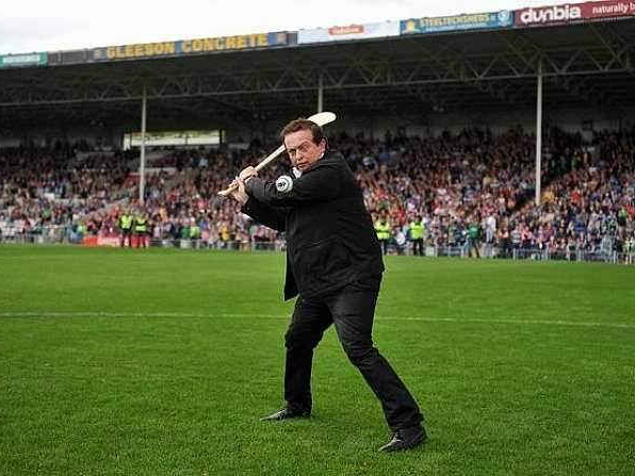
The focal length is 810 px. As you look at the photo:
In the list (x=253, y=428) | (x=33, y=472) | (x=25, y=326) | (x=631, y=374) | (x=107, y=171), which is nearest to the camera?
(x=33, y=472)

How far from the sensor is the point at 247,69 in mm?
44202

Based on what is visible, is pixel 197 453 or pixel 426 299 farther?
pixel 426 299

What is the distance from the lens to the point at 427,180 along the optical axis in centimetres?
4427

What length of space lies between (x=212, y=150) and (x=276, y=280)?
38.7m

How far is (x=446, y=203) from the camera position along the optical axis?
134 feet

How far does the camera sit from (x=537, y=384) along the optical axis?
6.86 meters

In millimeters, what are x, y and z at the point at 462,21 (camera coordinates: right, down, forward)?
(6257, -9305, 34541)

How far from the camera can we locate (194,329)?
10131mm

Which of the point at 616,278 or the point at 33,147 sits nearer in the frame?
the point at 616,278

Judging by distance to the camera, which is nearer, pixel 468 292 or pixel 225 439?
pixel 225 439

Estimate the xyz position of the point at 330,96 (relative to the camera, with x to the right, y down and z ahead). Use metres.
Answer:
(0.82, -8.72, 49.69)

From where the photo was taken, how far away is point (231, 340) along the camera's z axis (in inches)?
367

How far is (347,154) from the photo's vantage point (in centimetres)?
5137

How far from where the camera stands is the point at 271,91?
44225 mm

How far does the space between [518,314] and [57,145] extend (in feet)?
188

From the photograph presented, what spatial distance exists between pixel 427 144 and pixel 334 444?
45739mm

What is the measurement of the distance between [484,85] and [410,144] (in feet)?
26.0

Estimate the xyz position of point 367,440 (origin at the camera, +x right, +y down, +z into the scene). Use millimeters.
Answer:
(320, 1307, 5203)

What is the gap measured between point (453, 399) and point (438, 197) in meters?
36.0

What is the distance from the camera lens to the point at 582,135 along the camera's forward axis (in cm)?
4750

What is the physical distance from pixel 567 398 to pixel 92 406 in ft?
12.0

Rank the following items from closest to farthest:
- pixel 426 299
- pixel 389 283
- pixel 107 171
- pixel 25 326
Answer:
pixel 25 326 → pixel 426 299 → pixel 389 283 → pixel 107 171
